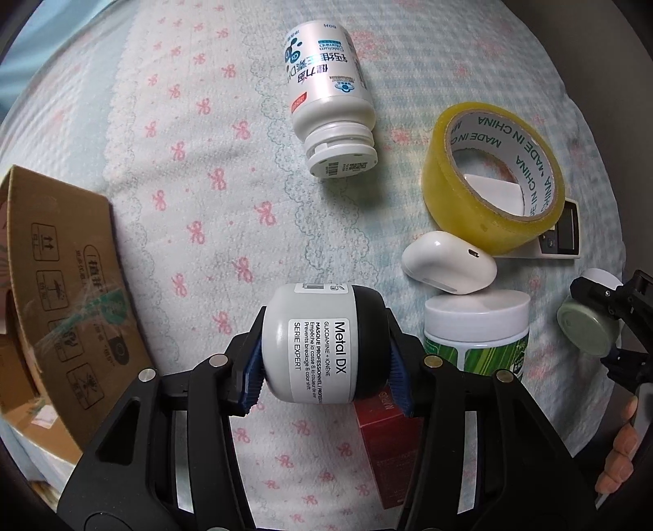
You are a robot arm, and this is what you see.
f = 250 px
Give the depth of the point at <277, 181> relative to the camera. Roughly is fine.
6 inches.

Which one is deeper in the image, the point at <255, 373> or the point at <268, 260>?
The point at <268, 260>.

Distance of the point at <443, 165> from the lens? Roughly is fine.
5 inches.

